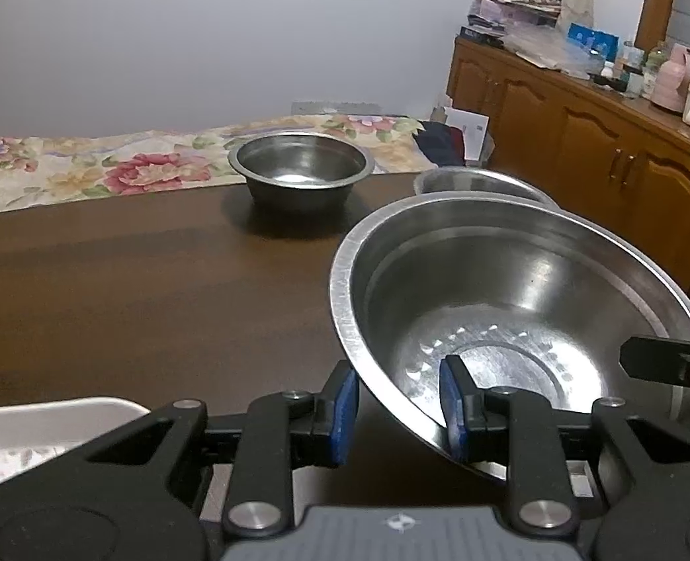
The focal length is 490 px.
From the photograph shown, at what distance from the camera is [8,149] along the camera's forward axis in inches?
42.58

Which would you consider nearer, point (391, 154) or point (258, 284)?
point (258, 284)

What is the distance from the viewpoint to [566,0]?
1738 mm

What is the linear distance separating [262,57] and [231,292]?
6.251 feet

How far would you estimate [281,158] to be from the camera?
477 millimetres

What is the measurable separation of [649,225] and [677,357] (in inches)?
53.42

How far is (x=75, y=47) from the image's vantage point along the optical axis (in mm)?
1650

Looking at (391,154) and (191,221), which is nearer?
(191,221)

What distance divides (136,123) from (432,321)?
2076mm

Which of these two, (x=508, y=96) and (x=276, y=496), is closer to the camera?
(x=276, y=496)

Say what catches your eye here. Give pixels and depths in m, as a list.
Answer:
- floral bedspread (88, 168): 1.096 m
- dark wooden table (88, 288): 0.323 m
- white floral plate (3, 452): 0.190 m
- large steel bowl (506, 320): 0.240 m

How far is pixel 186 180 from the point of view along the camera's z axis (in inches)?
42.33

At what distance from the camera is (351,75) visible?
2.122m

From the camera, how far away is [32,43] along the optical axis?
5.125 feet

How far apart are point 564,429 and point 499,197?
0.170m

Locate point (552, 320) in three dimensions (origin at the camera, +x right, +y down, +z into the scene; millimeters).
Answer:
(106, 22, 237)

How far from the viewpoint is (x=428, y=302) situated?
9.33 inches

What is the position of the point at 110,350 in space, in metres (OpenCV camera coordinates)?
(-0.146, 0.044, 0.278)
